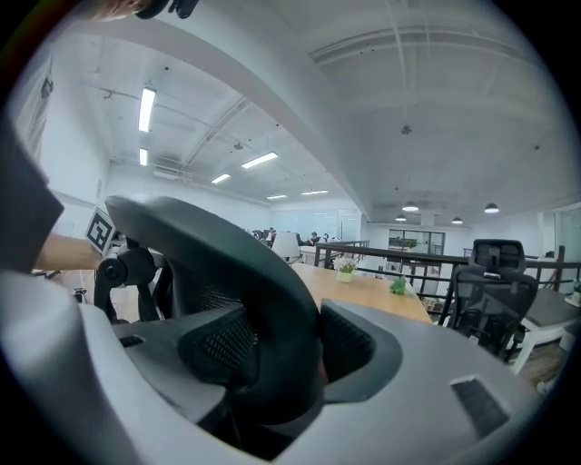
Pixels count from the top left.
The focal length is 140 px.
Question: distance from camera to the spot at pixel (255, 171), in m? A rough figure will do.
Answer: I'd estimate 5.11 m.

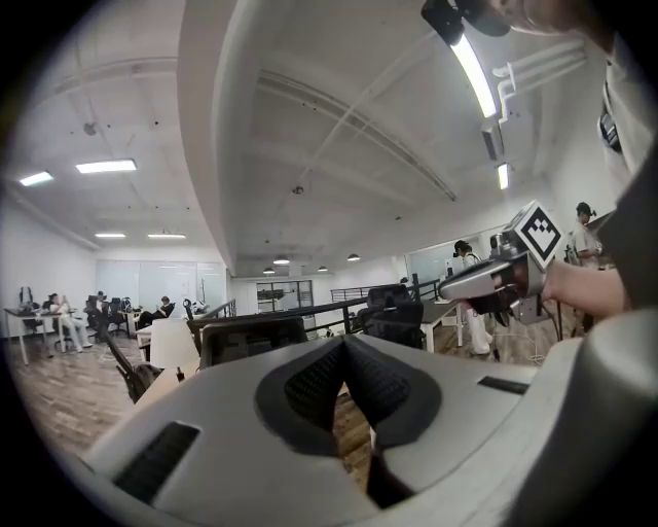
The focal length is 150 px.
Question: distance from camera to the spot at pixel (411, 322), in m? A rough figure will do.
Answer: I'd estimate 1.07 m.

